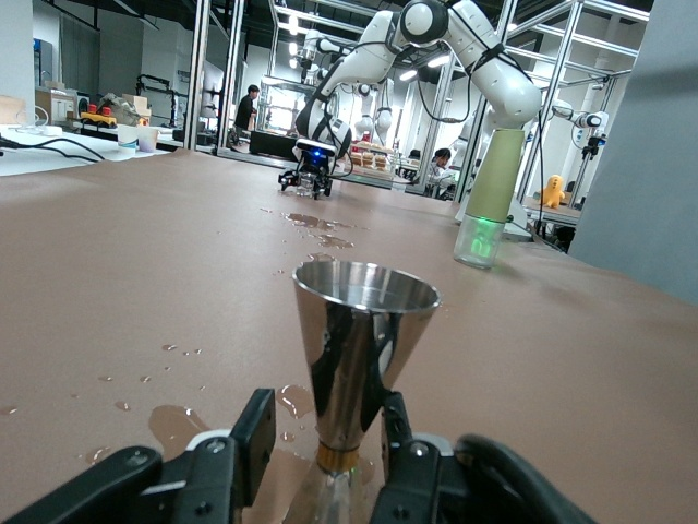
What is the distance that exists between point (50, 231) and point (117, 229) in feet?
0.241

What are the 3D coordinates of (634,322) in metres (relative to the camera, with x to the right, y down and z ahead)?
(0.391, 0.077, 0.581)

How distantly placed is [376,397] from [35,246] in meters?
0.438

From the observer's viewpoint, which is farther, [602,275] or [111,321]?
[602,275]

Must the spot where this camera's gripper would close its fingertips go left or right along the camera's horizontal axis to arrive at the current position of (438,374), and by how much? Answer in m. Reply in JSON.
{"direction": "right", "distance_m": 0.079}

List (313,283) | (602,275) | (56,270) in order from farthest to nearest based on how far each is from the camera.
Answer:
(602,275)
(56,270)
(313,283)

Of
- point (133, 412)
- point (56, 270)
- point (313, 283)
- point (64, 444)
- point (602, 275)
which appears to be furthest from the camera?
point (602, 275)

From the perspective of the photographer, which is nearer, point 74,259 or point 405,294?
point 405,294

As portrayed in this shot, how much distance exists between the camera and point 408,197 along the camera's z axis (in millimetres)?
1681

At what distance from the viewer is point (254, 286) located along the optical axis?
438 millimetres

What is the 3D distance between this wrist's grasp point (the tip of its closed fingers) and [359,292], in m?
0.056

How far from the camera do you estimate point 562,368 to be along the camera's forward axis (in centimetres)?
39.0

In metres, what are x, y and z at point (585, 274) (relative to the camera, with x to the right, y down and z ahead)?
(0.468, 0.016, 0.845)

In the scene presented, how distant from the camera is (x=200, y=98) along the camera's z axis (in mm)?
1646

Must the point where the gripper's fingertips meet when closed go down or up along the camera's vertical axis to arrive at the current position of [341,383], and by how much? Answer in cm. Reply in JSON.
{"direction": "up", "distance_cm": 2.7}

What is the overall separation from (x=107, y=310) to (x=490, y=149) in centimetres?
61.3

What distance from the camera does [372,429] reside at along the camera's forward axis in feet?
0.827

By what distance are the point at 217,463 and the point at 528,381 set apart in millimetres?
308

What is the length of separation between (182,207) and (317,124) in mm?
652

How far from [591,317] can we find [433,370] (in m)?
0.350

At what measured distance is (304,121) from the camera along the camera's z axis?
126.4cm

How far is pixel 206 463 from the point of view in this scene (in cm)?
10.9

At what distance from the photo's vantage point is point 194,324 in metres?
0.332

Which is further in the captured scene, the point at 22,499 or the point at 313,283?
the point at 22,499

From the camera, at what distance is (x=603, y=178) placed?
1877 millimetres

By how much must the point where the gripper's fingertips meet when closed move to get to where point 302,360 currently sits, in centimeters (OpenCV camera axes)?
(-2.6, 0.7, 14.7)

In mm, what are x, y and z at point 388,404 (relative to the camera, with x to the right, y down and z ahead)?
(13, 47, 145)
